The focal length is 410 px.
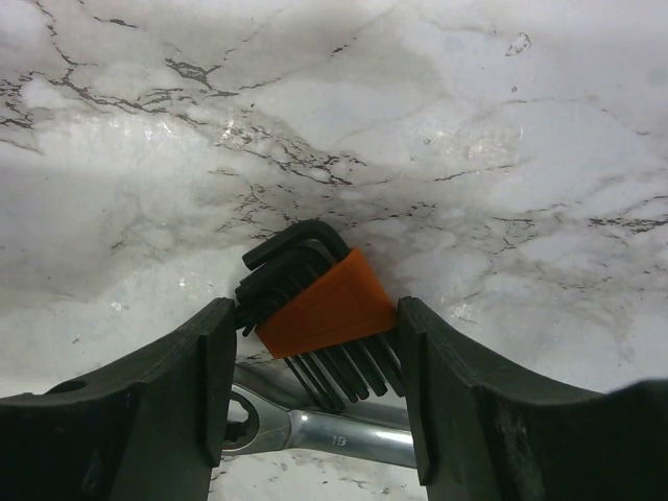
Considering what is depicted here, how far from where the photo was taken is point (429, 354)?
95 millimetres

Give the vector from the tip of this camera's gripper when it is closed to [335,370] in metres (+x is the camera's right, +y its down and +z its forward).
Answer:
(0.006, 0.025, 0.008)

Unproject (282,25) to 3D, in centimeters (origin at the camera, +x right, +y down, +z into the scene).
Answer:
(-1.7, -7.1, 12.7)

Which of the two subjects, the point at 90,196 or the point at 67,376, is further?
the point at 67,376

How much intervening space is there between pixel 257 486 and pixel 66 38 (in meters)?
0.189

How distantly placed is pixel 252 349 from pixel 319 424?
3.9 centimetres

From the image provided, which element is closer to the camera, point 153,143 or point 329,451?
point 153,143

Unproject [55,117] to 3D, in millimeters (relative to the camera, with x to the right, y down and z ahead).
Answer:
(-96, -46, 139)

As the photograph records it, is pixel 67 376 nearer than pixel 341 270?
No

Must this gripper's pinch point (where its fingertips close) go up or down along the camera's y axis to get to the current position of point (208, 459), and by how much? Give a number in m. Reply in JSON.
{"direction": "down", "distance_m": 0.033}

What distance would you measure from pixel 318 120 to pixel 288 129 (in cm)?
1.1

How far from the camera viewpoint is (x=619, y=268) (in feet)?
0.472

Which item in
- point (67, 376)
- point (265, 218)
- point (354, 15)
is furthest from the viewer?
point (67, 376)

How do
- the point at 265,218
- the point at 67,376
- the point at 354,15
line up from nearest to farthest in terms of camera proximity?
the point at 354,15
the point at 265,218
the point at 67,376

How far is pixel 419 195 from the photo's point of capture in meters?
0.140

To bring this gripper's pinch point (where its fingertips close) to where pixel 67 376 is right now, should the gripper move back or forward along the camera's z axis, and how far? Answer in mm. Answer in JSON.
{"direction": "forward", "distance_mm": 21}

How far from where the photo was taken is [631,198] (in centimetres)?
13.7

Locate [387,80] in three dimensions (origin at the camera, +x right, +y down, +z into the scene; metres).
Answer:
(0.016, -0.055, 0.130)

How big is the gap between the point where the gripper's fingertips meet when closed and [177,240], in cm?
5.7

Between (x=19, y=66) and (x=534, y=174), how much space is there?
0.575 feet

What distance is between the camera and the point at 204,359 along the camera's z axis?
99 millimetres

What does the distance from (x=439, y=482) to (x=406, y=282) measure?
0.073m

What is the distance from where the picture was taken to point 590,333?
0.498 feet

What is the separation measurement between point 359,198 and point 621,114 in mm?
88

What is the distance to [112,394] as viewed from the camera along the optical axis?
0.210 feet

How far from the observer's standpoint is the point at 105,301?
159 mm

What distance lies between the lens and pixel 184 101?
13.5 centimetres
